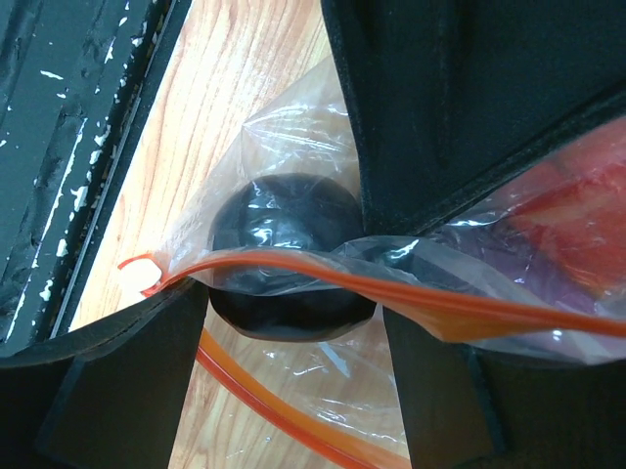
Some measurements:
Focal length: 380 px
Which is farther from the spot the photo was taken from, the point at 280,323 or the point at 298,437?
Answer:
point at 298,437
Let me know whether the point at 254,439 is farther from the camera than 7.6cm. Reply YES or NO.
Answer:
YES.
How far apart, point to point, are the point at 469,181 and the point at 366,159, in cm? No need to be exact. Number only.
Answer:
3
I need to know if the point at 111,390 is closer than 3.8cm to the camera. Reply YES or NO.
Answer:
NO.
